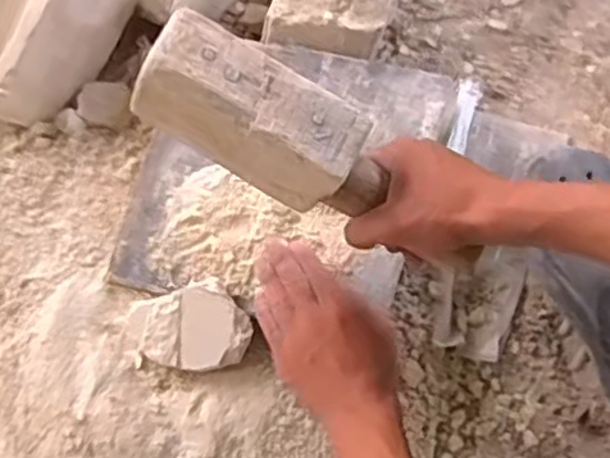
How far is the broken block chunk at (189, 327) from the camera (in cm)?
62.6
